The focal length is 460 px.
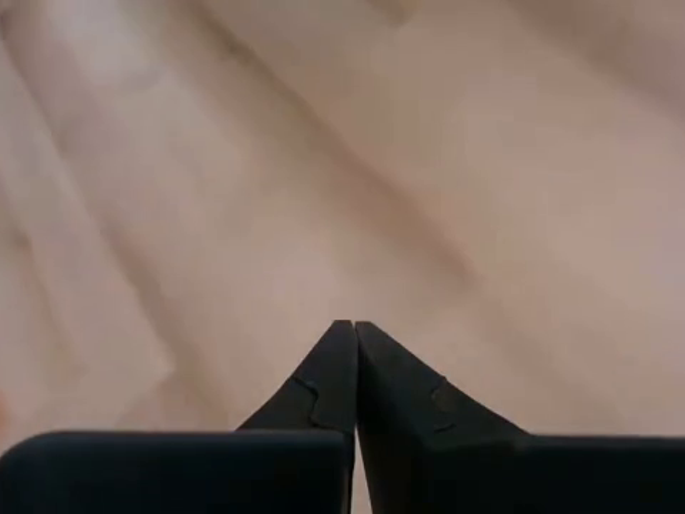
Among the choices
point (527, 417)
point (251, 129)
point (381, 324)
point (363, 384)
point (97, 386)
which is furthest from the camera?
point (251, 129)

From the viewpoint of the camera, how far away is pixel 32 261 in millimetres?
272

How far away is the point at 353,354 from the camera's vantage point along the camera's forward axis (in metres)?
0.085

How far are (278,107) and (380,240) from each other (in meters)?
0.105

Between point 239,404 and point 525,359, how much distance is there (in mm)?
127

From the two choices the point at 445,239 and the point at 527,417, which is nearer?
the point at 527,417

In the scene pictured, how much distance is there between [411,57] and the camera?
0.255 metres

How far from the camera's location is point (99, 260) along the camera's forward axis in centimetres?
26.0

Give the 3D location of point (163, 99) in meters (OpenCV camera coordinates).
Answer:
(-0.116, -0.102, 0.292)

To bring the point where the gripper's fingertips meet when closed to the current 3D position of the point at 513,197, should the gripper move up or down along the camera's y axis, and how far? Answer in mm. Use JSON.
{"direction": "up", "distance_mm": 46}

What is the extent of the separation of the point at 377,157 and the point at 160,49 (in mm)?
183

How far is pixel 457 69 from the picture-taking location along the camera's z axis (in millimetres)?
245

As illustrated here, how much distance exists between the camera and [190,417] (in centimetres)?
21.6

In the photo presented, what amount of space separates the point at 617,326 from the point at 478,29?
0.166 metres

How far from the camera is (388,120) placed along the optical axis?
0.245 metres

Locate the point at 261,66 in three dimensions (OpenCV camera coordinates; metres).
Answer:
(-0.049, -0.116, 0.280)

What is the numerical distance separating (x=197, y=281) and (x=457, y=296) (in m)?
0.131

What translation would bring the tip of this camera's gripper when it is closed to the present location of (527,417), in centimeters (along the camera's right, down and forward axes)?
(6.8, 4.3, 7.4)

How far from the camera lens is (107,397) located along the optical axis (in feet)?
0.753

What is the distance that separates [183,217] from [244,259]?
0.161 ft

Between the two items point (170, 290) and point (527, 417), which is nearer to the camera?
point (527, 417)

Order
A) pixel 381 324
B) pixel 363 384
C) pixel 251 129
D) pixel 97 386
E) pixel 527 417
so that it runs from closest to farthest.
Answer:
pixel 363 384, pixel 527 417, pixel 381 324, pixel 97 386, pixel 251 129

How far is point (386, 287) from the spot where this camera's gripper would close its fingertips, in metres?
0.107

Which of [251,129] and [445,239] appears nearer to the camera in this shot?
[445,239]

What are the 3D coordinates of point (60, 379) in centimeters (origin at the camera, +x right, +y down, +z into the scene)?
(-15.3, 6.6, 24.0)

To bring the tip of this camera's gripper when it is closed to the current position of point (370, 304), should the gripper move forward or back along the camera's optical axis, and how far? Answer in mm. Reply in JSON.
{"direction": "forward", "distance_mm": 104}

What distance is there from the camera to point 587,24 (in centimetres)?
23.6
